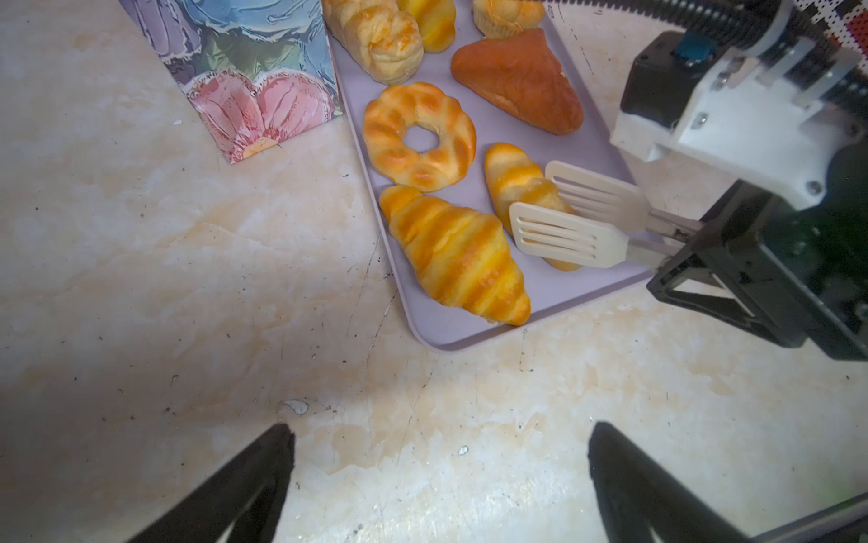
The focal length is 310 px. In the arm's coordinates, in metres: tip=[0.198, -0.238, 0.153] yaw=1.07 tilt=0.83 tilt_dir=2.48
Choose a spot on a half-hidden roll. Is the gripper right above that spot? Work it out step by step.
Half-hidden roll: at (512, 177)
Where the gripper would land: (405, 411)
Gap right in the picture ≈ 0.086 m
Gap up in the picture ≈ 0.177 m
Picture right, in the arm's axes = (cos(yaw), sin(yaw)) = (cos(1.07), sin(1.07)) = (0.480, 0.877)
Picture up, in the arm's axes = (-sin(yaw), cos(yaw)) = (-0.877, 0.480)
Move = gap right × picture right + gap up × picture up = 0.086 × (0.480, 0.877) + 0.177 × (-0.877, 0.480) = (-0.114, 0.160) m
Target = tip + move = (0.198, -0.238) + (-0.114, 0.160) = (0.084, -0.078) m
Distance to move = √((-0.114)² + 0.160²) = 0.196 m
Lined up (within 0.02 m)? 0.196 ≥ 0.02, so no
